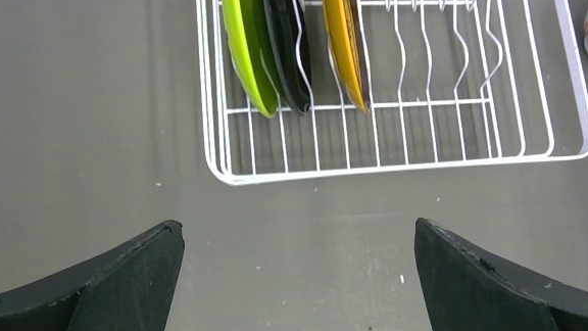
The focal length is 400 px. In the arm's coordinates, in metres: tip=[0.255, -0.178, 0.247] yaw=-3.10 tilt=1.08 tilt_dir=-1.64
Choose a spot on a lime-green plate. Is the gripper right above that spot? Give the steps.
Lime-green plate: pixel (244, 18)
Spot straight below the gripper: (250, 245)
Offset right in the image ≈ -0.018 m
Offset up in the image ≈ 0.143 m
Image right, in the arm's axes = (cos(yaw), sin(yaw)) = (cos(-3.10), sin(-3.10)) = (-0.999, -0.042)
Image up, in the arm's axes = (-sin(yaw), cos(yaw)) = (0.042, -0.999)
Move = offset right × image right + offset up × image up = -0.018 × (-0.999, -0.042) + 0.143 × (0.042, -0.999) = (0.024, -0.142) m
Target = tip + move = (0.255, -0.178) + (0.024, -0.142) = (0.279, -0.320) m
Length of the move = √(0.024² + (-0.142)²) = 0.144 m
Lined up (within 0.02 m)? 0.144 ≥ 0.02, so no
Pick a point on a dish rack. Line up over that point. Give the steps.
Dish rack: pixel (467, 95)
Spot straight below the gripper: (250, 245)
Offset right in the image ≈ 0.231 m
Offset up in the image ≈ 0.163 m
Image right, in the arm's axes = (cos(yaw), sin(yaw)) = (cos(-3.10), sin(-3.10)) = (-0.999, -0.042)
Image up, in the arm's axes = (-sin(yaw), cos(yaw)) = (0.042, -0.999)
Move = offset right × image right + offset up × image up = 0.231 × (-0.999, -0.042) + 0.163 × (0.042, -0.999) = (-0.224, -0.173) m
Target = tip + move = (0.255, -0.178) + (-0.224, -0.173) = (0.031, -0.351) m
Length of the move = √((-0.224)² + (-0.173)²) = 0.283 m
Already lined up (within 0.02 m)? 0.283 ≥ 0.02, so no
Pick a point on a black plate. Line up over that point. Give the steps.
Black plate: pixel (283, 22)
Spot straight below the gripper: (250, 245)
Offset right in the image ≈ 0.012 m
Offset up in the image ≈ 0.161 m
Image right, in the arm's axes = (cos(yaw), sin(yaw)) = (cos(-3.10), sin(-3.10)) = (-0.999, -0.042)
Image up, in the arm's axes = (-sin(yaw), cos(yaw)) = (0.042, -0.999)
Move = offset right × image right + offset up × image up = 0.012 × (-0.999, -0.042) + 0.161 × (0.042, -0.999) = (-0.005, -0.161) m
Target = tip + move = (0.255, -0.178) + (-0.005, -0.161) = (0.250, -0.339) m
Length of the move = √((-0.005)² + (-0.161)²) = 0.161 m
Already lined up (within 0.02 m)? 0.161 ≥ 0.02, so no
